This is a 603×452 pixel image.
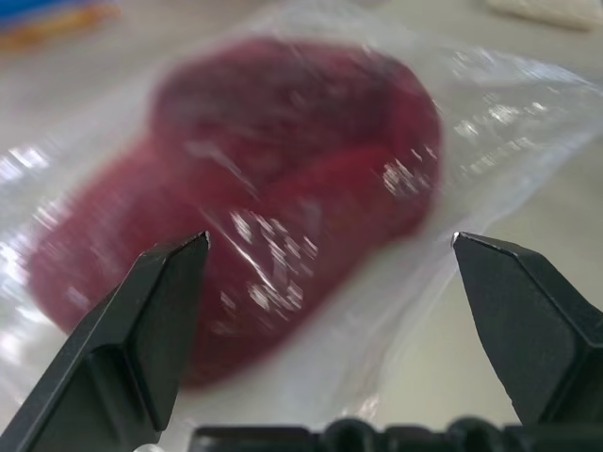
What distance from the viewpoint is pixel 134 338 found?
61mm

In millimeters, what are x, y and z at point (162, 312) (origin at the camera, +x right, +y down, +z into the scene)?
(-26, 16, 70)

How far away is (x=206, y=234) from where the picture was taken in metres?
0.099

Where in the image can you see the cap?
[282,169]

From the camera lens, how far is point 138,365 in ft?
0.203

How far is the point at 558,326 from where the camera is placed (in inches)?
2.53

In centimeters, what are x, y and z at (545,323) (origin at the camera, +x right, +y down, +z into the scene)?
(4.5, 1.8, 6.7)

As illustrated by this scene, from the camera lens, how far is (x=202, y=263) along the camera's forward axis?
9.4 centimetres

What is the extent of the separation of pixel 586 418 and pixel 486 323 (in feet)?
0.089

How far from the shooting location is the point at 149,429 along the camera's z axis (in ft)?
0.226

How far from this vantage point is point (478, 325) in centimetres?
9.1

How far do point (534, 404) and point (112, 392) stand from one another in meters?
0.075

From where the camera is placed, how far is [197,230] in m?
0.120

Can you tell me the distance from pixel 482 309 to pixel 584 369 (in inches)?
1.14
